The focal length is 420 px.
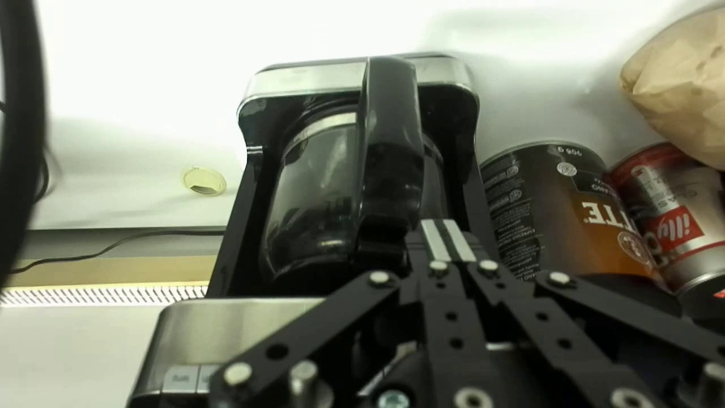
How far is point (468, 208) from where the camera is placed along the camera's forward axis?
0.329 m

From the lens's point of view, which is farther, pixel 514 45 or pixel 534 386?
pixel 514 45

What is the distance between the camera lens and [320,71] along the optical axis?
0.356 meters

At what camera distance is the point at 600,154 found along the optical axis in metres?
0.434

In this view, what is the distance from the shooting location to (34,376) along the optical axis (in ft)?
2.180

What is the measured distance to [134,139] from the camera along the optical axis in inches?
24.92

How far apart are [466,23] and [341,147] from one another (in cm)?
14.8

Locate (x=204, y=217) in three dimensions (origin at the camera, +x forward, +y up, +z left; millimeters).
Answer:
(760, -22, 289)

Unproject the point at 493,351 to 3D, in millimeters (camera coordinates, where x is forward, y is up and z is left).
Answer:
(94, -33, -30)

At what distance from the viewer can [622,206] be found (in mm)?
383

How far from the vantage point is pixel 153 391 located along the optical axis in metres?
0.187

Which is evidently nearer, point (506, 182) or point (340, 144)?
point (340, 144)

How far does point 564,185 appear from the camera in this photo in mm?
382

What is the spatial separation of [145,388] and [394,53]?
0.303 metres

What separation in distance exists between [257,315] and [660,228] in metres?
0.364

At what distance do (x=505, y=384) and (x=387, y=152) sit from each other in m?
0.153

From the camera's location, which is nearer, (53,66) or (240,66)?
(240,66)

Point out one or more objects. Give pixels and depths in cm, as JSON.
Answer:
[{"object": "dark coffee tin", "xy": [555, 209], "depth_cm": 36.6}, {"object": "red-and-silver can", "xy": [673, 209], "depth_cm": 37.1}]
